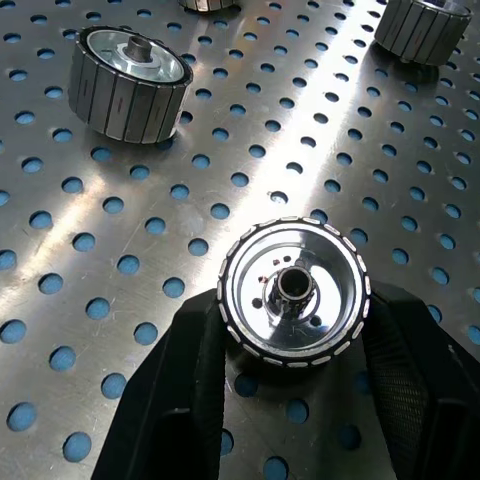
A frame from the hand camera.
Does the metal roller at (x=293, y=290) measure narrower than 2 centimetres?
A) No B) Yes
A) No
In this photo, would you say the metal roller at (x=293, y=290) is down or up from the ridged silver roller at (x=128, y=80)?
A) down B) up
A) down
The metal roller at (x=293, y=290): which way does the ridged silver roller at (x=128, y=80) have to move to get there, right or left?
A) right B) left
A) right
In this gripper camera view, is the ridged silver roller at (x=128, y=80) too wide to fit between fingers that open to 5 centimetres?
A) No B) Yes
A) No
